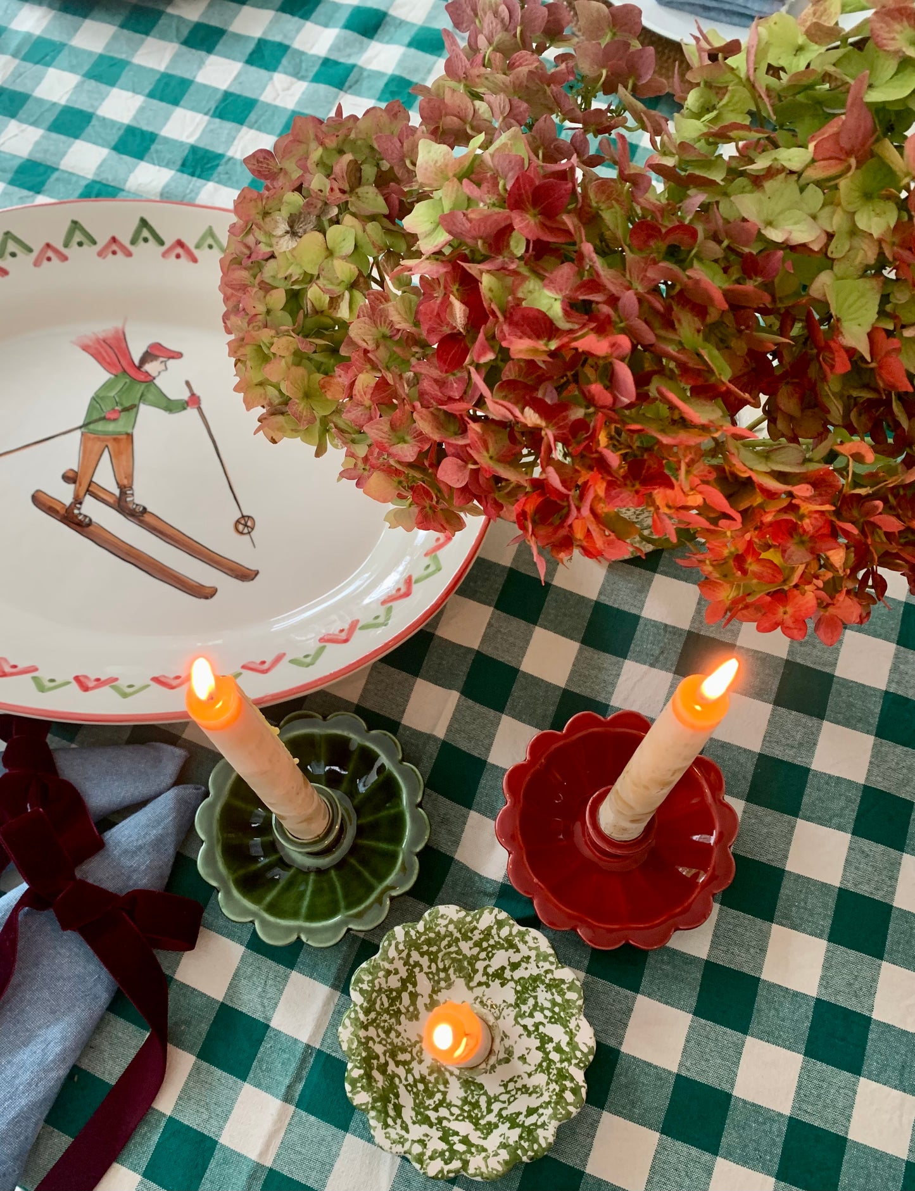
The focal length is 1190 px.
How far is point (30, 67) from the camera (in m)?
0.838
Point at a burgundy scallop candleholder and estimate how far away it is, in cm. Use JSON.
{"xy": [601, 861], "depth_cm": 57.0}
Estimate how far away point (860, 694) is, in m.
0.643
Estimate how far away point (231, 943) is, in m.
0.603
